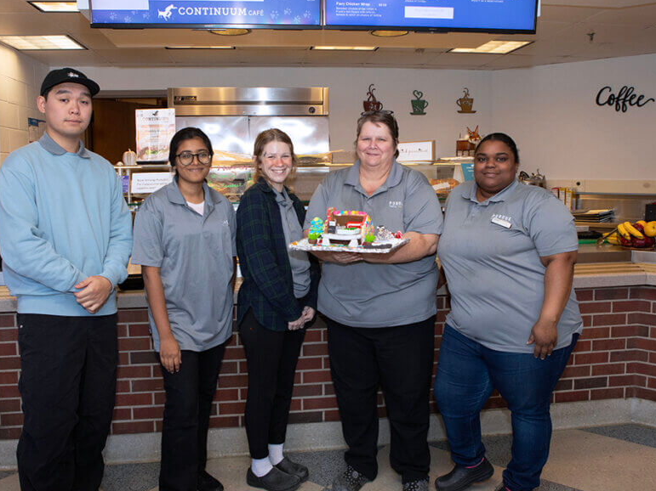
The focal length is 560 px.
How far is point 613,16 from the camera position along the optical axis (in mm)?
4807

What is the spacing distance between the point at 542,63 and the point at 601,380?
4.77 metres

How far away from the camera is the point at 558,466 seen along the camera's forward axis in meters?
2.72

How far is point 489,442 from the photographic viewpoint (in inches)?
118

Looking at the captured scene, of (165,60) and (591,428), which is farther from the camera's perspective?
(165,60)

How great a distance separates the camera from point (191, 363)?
2202 mm

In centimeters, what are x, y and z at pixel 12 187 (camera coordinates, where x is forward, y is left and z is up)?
(187, 104, 19)

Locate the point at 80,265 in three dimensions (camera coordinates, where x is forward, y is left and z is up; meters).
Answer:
(1.99, 0.87, -0.07)

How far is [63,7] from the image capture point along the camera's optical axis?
442 centimetres

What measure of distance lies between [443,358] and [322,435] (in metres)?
0.90

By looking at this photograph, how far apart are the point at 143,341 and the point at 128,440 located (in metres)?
0.51

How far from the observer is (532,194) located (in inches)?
85.0

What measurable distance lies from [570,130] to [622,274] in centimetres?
430

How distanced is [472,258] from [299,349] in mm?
860

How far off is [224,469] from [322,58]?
4.91 metres

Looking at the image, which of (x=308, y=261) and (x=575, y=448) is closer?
(x=308, y=261)

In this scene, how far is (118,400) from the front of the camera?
2784 mm

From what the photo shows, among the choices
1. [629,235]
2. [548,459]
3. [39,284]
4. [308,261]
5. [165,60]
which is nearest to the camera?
[39,284]

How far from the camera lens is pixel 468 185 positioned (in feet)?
7.74

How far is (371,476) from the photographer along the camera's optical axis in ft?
8.27

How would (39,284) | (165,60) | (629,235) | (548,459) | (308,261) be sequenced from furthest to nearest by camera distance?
(165,60) > (629,235) > (548,459) > (308,261) > (39,284)

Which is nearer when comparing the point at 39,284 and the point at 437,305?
the point at 39,284

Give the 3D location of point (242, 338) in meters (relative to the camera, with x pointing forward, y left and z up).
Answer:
(2.33, 0.35, -0.39)
